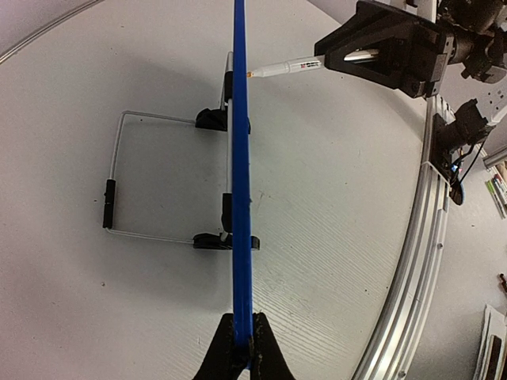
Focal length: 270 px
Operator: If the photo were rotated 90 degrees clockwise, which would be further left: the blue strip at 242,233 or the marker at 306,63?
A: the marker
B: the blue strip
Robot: B
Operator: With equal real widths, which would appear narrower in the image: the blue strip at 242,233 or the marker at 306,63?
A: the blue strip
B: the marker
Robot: B
